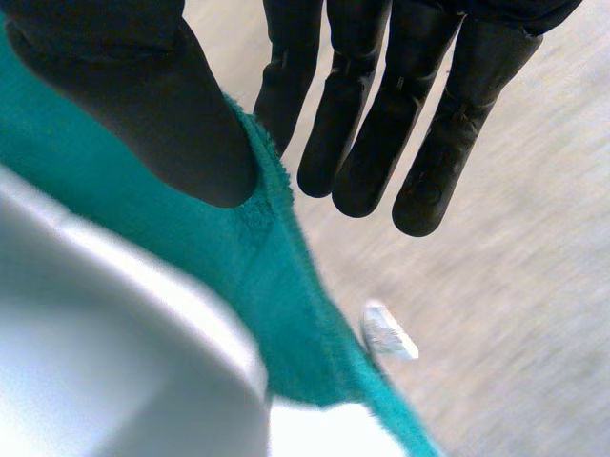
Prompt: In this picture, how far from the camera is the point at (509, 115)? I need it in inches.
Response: 22.4in.

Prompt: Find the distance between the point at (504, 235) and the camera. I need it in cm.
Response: 58.0cm.

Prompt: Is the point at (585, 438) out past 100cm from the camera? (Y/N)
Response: N.

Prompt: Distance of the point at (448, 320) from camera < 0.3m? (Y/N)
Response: N.

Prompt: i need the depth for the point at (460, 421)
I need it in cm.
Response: 61.1cm.

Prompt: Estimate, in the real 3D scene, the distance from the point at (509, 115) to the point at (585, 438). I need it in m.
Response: 0.513m.

